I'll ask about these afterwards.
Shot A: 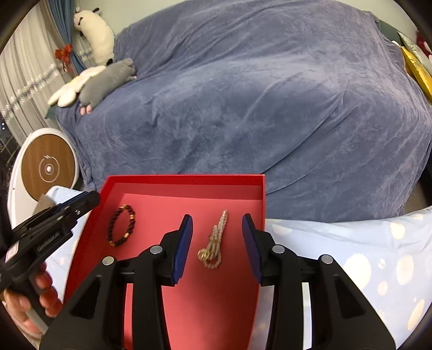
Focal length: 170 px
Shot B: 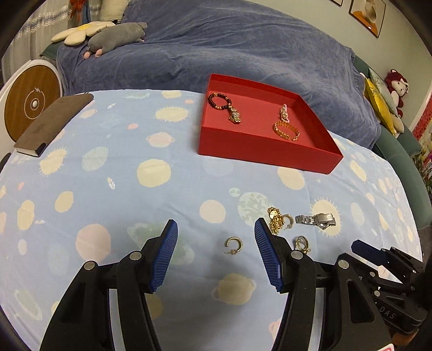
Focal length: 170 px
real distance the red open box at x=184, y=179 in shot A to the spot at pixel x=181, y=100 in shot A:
437 mm
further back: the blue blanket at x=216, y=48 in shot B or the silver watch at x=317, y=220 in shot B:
the blue blanket
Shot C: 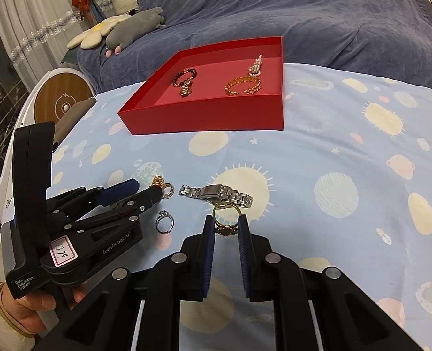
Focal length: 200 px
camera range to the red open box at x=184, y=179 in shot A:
199 mm
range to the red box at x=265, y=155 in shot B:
231 mm
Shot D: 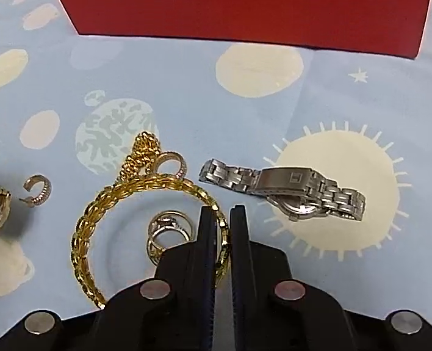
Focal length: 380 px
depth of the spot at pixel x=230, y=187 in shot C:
194 mm
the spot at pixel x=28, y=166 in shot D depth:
202 mm
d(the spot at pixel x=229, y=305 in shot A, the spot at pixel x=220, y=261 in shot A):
53 mm
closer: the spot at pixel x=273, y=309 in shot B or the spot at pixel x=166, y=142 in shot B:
the spot at pixel x=273, y=309 in shot B
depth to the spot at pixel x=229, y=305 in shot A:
131 mm
